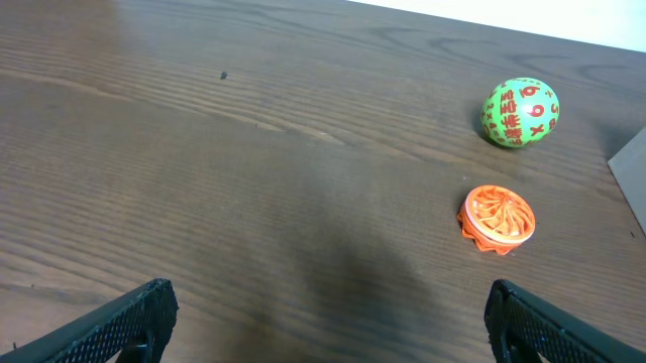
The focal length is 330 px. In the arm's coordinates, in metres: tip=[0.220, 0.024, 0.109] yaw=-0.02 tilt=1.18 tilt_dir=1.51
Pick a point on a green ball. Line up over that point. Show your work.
Green ball: at (519, 115)
Where the gripper would land: below the image
Gap right in the image ≈ 0.181 m
Gap up in the image ≈ 0.201 m
Image right, in the arm's axes = (cos(yaw), sin(yaw)) = (cos(-0.02), sin(-0.02)) = (1.000, -0.020)
Image up, in the arm's axes = (-sin(yaw), cos(yaw)) = (0.020, 1.000)
Move = gap right * image right + gap up * image up = 0.181 * (1.000, -0.020) + 0.201 * (0.020, 1.000) = (0.185, 0.197) m
New position = tip + move = (0.220, 0.024) + (0.185, 0.197) = (0.405, 0.221) m
Length of the move = sqrt(0.185^2 + 0.197^2) = 0.270 m
Already lined up (within 0.02 m)? 0.270 >= 0.02, so no
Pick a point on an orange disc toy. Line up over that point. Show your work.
Orange disc toy: at (497, 218)
Where the gripper would land: below the image
Gap right in the image ≈ 0.138 m
Gap up in the image ≈ 0.103 m
Image right, in the arm's axes = (cos(yaw), sin(yaw)) = (cos(-0.02), sin(-0.02)) = (1.000, -0.020)
Image up, in the arm's axes = (-sin(yaw), cos(yaw)) = (0.020, 1.000)
Move = gap right * image right + gap up * image up = 0.138 * (1.000, -0.020) + 0.103 * (0.020, 1.000) = (0.140, 0.100) m
New position = tip + move = (0.220, 0.024) + (0.140, 0.100) = (0.360, 0.124) m
Length of the move = sqrt(0.140^2 + 0.100^2) = 0.172 m
Already lined up (within 0.02 m)? 0.172 >= 0.02, so no
